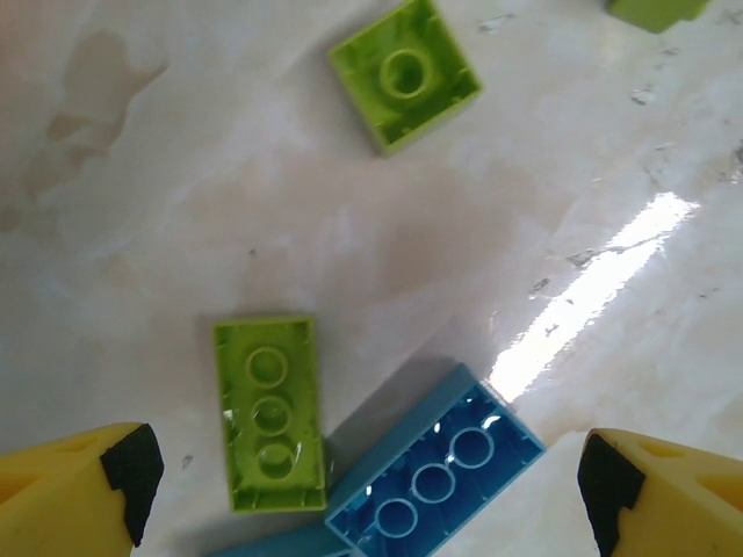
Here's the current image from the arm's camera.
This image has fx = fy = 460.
Suppose someone at the camera is told the blue lego at (457, 447) is rightward of the lime green lego at (267, 356). Were they told the truth?
yes
A curtain is lowered over the photo from its top edge. Which of the lime green lego at (267, 356) or the blue lego at (457, 447) gets covered first?
the lime green lego
Which way would a fan aimed from the blue lego at (457, 447) at the lime green lego at (267, 356) push the air, left or right as seen by the camera?
left
